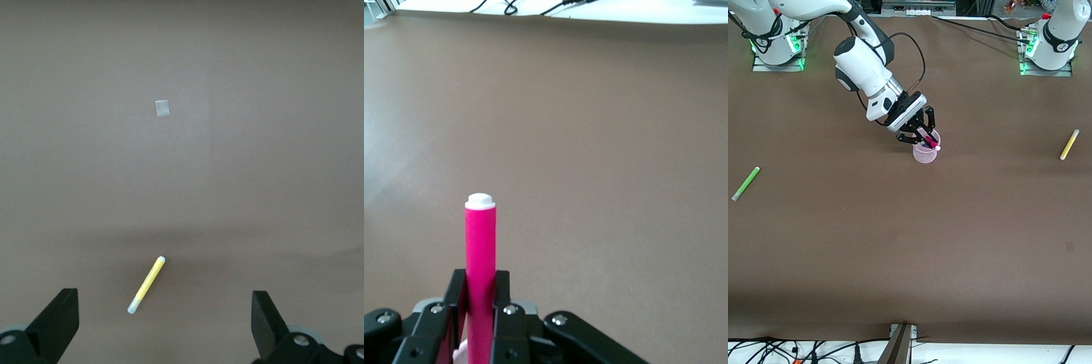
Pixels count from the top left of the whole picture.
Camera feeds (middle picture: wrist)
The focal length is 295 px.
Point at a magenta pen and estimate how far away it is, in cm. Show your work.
Location: (481, 257)
Endpoints: (466, 278), (494, 278)
Size in pixels = 494 − 466 = 28 px
Real size ≈ 1.4 cm
Depth = focal length × real size ÷ size in pixels = 295 × 1.4 ÷ 28 = 14.8 cm
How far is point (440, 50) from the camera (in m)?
0.746
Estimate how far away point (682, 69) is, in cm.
43.9
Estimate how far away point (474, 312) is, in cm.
14.5
